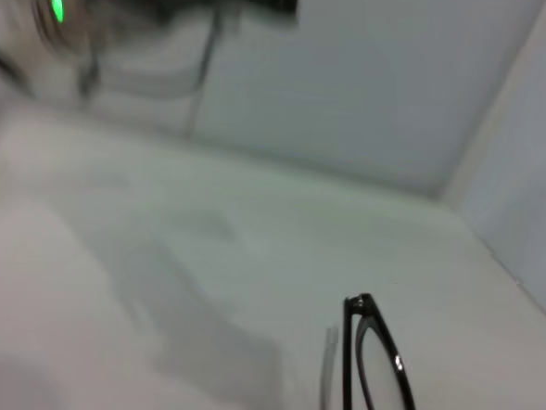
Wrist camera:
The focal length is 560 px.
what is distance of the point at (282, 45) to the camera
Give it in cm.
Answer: Roughly 67.1 centimetres.
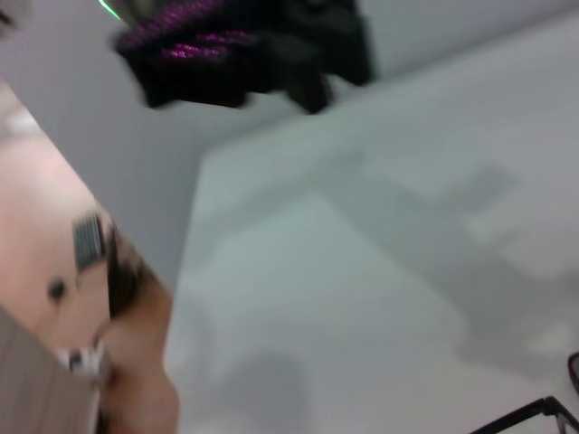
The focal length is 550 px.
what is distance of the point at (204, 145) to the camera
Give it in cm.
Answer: Roughly 77.9 centimetres.
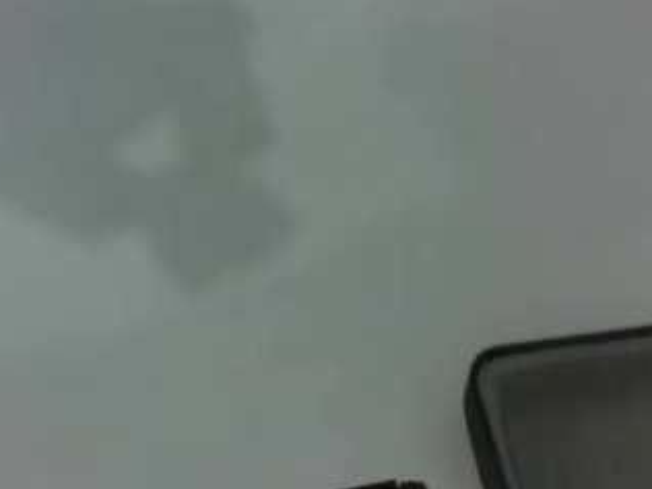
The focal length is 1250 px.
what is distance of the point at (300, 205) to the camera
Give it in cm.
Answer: Roughly 31.1 centimetres.
